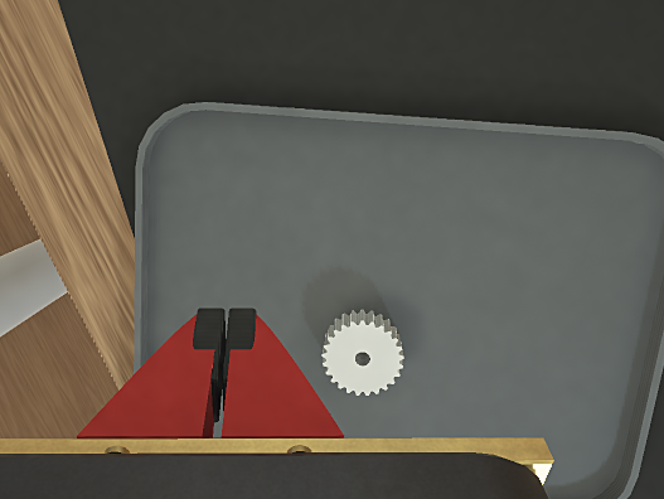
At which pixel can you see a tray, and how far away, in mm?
[446,251], 332 mm

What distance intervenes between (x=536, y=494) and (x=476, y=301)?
9.48 inches

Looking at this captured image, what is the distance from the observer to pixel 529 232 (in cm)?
32.7

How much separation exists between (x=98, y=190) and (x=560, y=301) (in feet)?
0.94

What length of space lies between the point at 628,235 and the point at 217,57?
0.25 metres

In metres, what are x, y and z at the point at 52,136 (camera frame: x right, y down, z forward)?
(-0.173, -0.070, 0.328)

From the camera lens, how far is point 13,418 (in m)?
0.68

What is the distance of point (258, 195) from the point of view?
1.076 feet

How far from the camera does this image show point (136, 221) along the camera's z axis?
1.062 ft

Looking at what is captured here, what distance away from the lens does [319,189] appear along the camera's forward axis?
32.5 cm

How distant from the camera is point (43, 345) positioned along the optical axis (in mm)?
778

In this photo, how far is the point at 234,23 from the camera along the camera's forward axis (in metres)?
0.30

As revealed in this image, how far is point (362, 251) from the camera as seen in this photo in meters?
0.33

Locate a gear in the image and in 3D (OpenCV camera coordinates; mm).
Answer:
(363, 366), at (18, 68, 334)

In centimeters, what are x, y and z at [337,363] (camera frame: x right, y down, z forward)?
(0.3, 6.7, 33.4)

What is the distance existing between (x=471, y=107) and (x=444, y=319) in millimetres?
125
